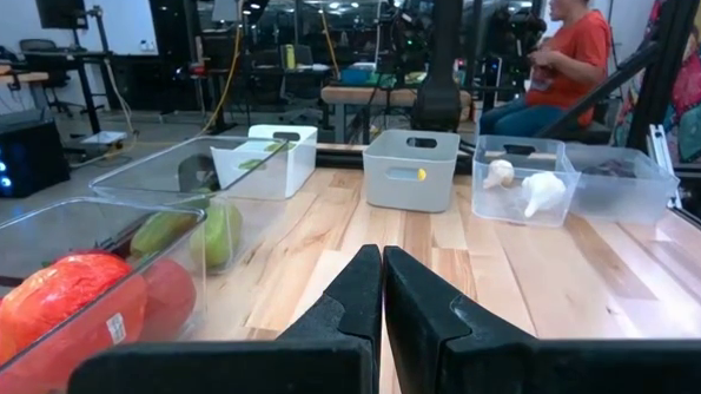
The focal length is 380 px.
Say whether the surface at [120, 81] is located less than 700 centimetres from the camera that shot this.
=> yes
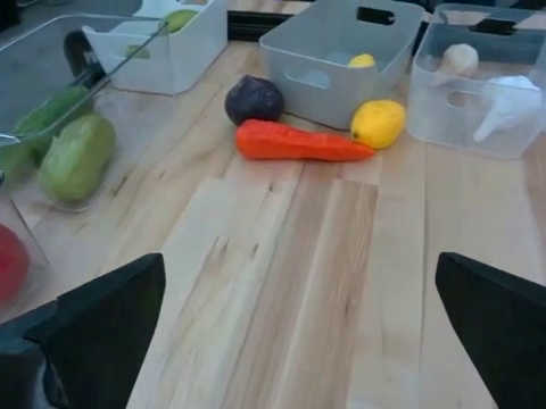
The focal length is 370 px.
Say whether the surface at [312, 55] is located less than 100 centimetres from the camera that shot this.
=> yes
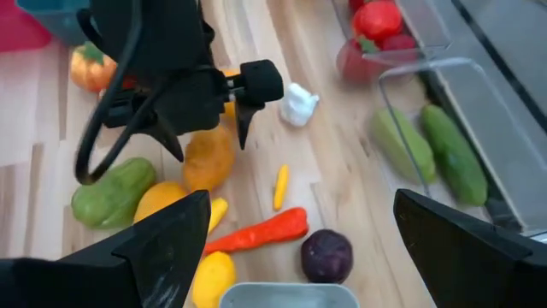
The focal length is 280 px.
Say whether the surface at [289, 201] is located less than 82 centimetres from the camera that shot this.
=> yes
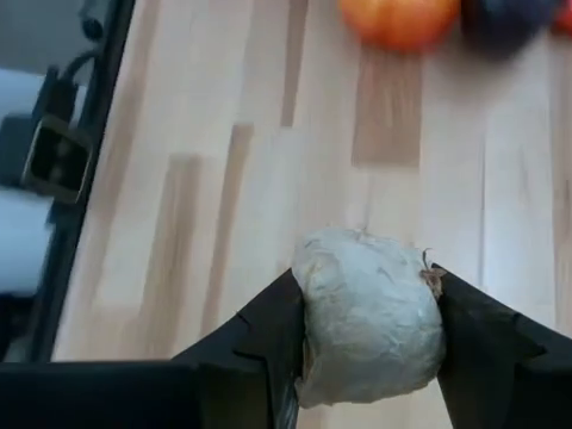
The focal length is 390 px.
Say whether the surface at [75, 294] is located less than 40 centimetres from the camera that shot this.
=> yes
